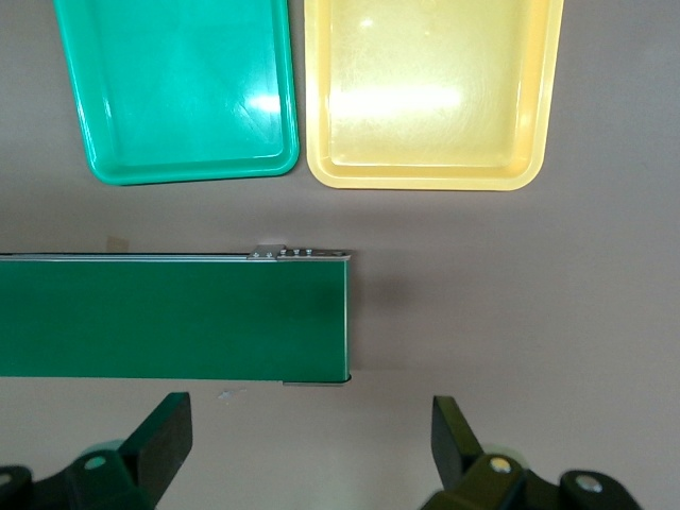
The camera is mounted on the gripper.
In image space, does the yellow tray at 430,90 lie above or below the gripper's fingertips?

above

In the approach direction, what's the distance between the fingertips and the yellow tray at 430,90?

around 32.9 cm

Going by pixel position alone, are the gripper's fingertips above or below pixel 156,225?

below

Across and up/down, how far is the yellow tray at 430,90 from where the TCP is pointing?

11.4 cm to the right, then 21.2 cm up

